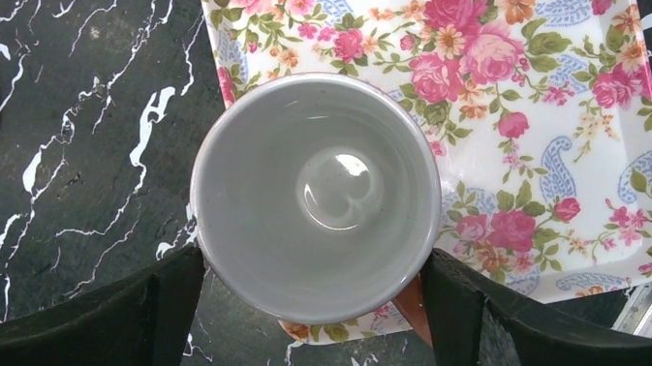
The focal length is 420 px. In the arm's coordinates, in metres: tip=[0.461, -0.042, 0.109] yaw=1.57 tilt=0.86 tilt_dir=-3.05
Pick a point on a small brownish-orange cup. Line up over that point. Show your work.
Small brownish-orange cup: pixel (317, 198)
Going straight down, the gripper lands at: (310, 255)
Offset right in the picture ≈ 0.001 m
Offset up in the picture ≈ 0.021 m
Picture right, in the arm's axes = (cos(yaw), sin(yaw)) = (cos(1.57), sin(1.57)) = (0.001, 1.000)
Picture up, in the arm's axes = (-sin(yaw), cos(yaw)) = (-1.000, 0.001)
Move = offset right * picture right + offset up * picture up = 0.001 * (0.001, 1.000) + 0.021 * (-1.000, 0.001) = (-0.021, 0.001) m
New position = tip + move = (0.461, -0.042) + (-0.021, 0.001) = (0.440, -0.041) m
Length of the move = sqrt((-0.021)^2 + 0.001^2) = 0.021 m
Lined up to begin with (within 0.02 m)? 0.021 >= 0.02, so no
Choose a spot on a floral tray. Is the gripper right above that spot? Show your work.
Floral tray: pixel (550, 115)
Going straight down, the gripper lands at: (310, 255)
Offset right in the picture ≈ 0.117 m
Offset up in the picture ≈ 0.064 m
Picture right, in the arm's axes = (cos(yaw), sin(yaw)) = (cos(1.57), sin(1.57)) = (0.001, 1.000)
Picture up, in the arm's axes = (-sin(yaw), cos(yaw)) = (-1.000, 0.001)
Move = offset right * picture right + offset up * picture up = 0.117 * (0.001, 1.000) + 0.064 * (-1.000, 0.001) = (-0.064, 0.117) m
New position = tip + move = (0.461, -0.042) + (-0.064, 0.117) = (0.397, 0.075) m
Length of the move = sqrt((-0.064)^2 + 0.117^2) = 0.133 m
Lined up (within 0.02 m)? 0.133 >= 0.02, so no
